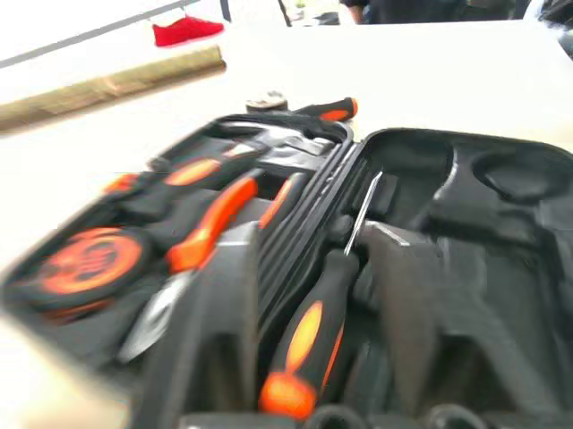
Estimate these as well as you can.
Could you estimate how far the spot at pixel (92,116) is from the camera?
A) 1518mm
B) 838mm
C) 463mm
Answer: C
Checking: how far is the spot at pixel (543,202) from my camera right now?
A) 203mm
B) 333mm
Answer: A
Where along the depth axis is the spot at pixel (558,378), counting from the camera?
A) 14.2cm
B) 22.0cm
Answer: A
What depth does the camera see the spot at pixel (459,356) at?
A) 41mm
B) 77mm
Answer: B
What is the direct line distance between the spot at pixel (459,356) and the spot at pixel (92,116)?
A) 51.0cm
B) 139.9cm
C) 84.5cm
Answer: A
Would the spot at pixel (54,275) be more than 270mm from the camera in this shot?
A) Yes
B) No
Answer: B
